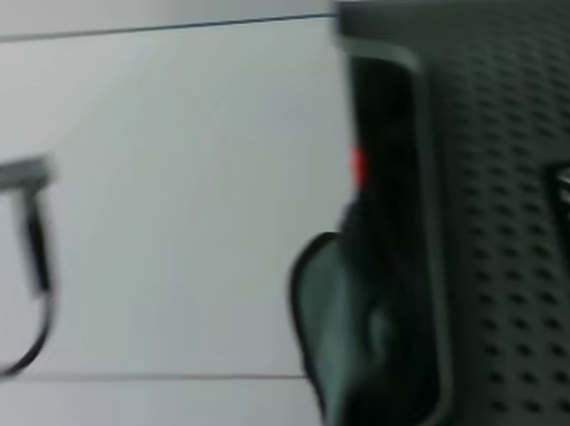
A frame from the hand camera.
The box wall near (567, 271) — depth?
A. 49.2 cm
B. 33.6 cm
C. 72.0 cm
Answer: B
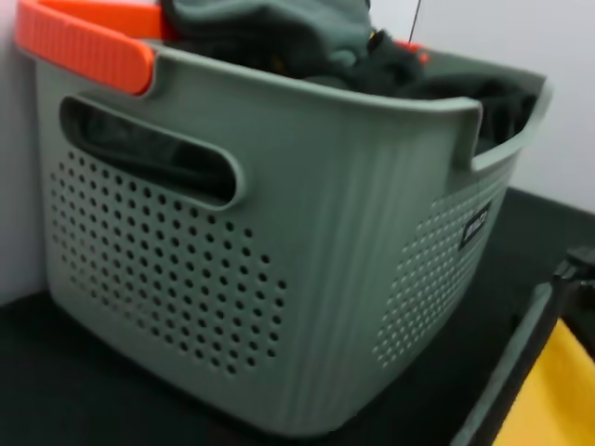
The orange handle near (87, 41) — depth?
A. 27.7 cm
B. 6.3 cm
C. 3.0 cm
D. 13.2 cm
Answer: A
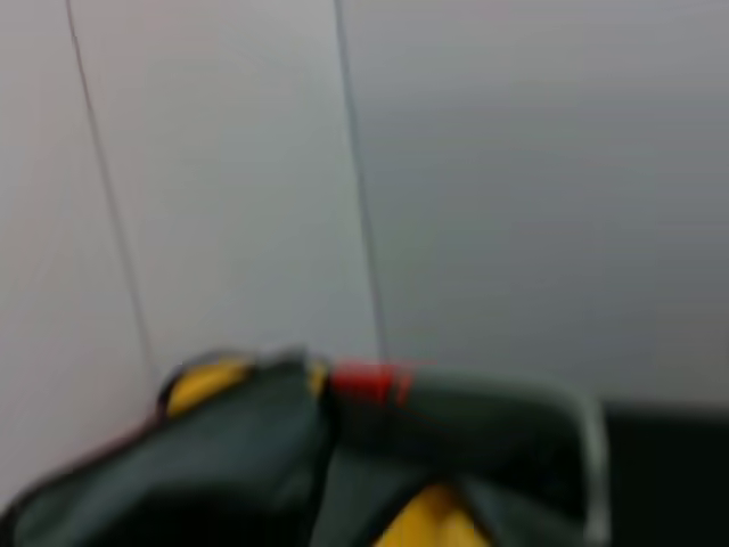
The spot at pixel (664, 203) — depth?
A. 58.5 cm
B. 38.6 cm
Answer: A
